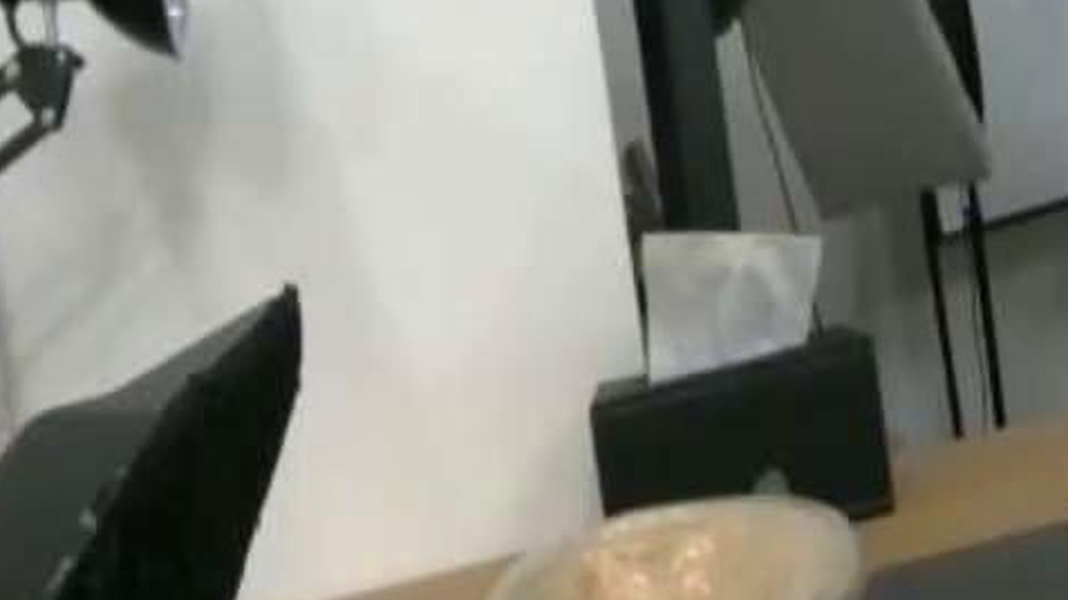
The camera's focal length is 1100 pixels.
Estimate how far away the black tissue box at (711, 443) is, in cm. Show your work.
Physical span ~ 19.5 cm
Edge pixels: (595, 460), (883, 419)
Apparent span = sqrt((883 - 595)**2 + (460 - 419)**2) = 291 px
Distance = focal length * physical span / apparent span = 1100 * 19.5 / 291 = 73.7 cm
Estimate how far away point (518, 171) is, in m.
0.94
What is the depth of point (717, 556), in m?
0.51
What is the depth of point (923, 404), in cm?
318.1
